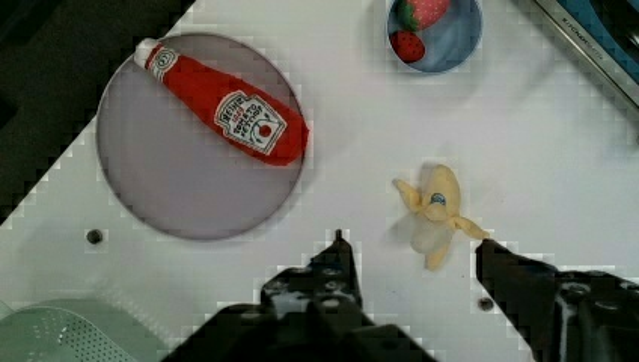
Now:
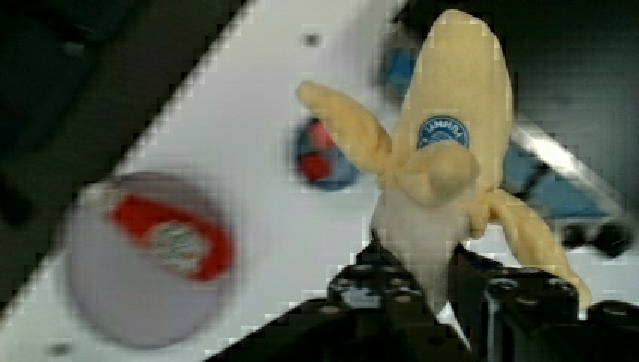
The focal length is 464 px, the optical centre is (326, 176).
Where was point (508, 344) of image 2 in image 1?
on the gripper
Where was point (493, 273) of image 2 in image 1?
on the gripper
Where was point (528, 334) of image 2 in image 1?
on the gripper
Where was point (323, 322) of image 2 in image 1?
on the gripper
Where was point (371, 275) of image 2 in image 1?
on the gripper
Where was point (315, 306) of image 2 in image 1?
on the gripper
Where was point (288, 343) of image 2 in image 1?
on the gripper
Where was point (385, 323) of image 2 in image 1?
on the gripper
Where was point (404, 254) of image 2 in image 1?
moved
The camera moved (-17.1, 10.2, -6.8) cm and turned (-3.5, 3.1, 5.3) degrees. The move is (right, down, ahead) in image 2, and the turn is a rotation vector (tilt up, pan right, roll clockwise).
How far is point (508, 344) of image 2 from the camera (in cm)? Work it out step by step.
Match in image 1: it moves with the camera, so can't triangulate
Depth ~ 11.3 cm
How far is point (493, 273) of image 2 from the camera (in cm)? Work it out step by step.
Match in image 1: it moves with the camera, so can't triangulate
Depth ~ 13.5 cm
